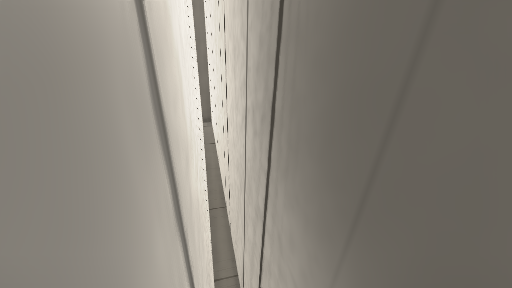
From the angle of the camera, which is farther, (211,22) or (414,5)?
(211,22)

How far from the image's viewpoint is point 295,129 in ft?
0.81

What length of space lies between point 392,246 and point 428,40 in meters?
0.11

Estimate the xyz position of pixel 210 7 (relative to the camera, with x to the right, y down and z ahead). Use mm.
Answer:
(-295, -886, 1360)

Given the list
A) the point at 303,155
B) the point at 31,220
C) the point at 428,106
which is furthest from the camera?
the point at 303,155

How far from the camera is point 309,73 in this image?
20.4cm

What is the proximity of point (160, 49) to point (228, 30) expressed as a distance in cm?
67.9

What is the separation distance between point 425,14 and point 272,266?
42.2 centimetres

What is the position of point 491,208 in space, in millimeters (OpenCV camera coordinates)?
(90, 25, 80)

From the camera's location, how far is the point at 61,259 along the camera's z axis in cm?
2.3

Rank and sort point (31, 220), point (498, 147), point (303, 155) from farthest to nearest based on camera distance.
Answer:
point (303, 155)
point (498, 147)
point (31, 220)

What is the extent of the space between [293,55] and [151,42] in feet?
0.61

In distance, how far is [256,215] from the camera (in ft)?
1.65

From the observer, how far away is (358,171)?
0.15 m

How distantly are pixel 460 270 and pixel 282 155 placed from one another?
0.21m

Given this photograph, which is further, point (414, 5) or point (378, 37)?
point (378, 37)

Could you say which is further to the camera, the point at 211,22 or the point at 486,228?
the point at 211,22

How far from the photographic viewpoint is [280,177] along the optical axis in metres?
0.31

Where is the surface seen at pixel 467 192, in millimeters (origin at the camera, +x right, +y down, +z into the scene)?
(88, 20, 87)

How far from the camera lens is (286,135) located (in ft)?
0.90

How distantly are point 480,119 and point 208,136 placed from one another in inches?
95.35

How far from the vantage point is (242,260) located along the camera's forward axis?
83.6cm

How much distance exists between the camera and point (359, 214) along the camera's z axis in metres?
0.15
